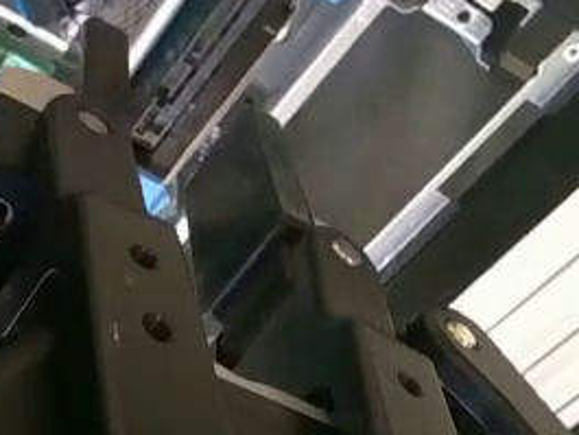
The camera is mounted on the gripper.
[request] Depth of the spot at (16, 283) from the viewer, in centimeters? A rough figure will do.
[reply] 10cm
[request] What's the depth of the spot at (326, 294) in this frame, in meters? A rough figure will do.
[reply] 0.11m
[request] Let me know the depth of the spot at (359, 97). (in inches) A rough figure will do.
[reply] 13in
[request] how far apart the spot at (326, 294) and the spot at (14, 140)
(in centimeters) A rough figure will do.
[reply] 4cm
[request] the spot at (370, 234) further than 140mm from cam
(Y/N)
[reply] Y
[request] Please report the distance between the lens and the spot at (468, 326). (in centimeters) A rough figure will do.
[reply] 13cm
